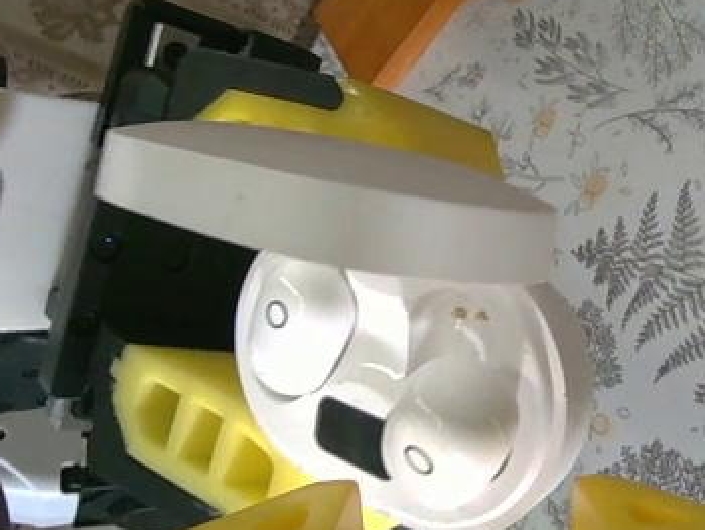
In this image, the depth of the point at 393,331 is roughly 10.8 centimetres.
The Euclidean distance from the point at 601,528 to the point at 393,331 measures 4.1 centimetres.
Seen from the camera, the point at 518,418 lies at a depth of 9.6 centimetres.
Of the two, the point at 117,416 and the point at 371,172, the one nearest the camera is the point at 371,172.
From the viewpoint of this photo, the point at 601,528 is 7.5 centimetres away.
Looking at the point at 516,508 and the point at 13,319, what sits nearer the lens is the point at 516,508.
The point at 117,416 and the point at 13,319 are 4.0 centimetres apart.
